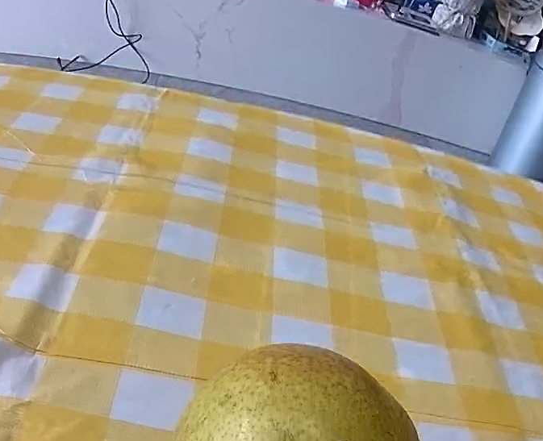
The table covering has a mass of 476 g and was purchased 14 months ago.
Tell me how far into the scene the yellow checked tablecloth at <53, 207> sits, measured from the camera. About 315 mm.
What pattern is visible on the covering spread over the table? The covering has a yellow and white checked pattern.
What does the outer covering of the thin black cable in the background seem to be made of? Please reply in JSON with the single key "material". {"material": "plastic"}
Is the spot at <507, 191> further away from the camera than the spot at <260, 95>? Nope.
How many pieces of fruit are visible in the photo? One piece of fruit.
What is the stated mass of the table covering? The stated mass of the table covering is 476 g.
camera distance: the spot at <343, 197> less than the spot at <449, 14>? Yep.
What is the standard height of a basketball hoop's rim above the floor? The rim of a standard basketball hoop is 3.05 metres, or 10 feet, above the floor.
